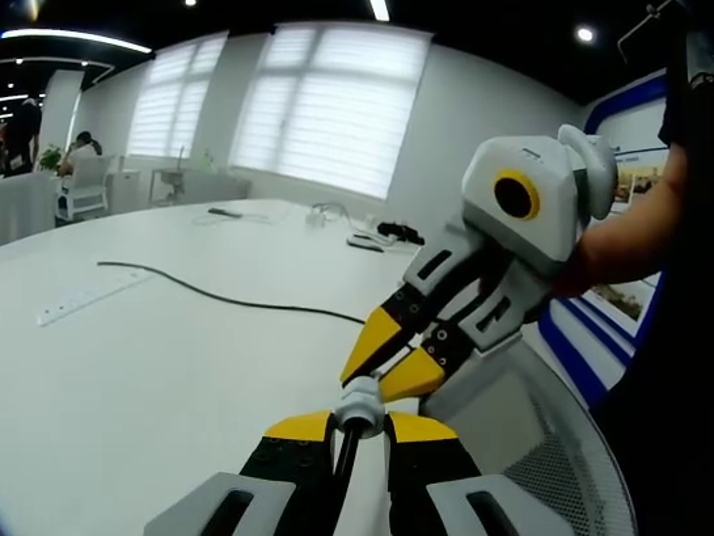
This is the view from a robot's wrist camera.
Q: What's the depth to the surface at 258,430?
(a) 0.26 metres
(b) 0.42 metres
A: (a)
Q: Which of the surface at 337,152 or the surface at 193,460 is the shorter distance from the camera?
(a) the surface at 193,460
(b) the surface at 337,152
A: (a)
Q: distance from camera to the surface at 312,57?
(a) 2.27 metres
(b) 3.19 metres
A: (a)
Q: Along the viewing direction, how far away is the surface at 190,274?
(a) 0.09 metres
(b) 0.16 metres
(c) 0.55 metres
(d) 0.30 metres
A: (c)
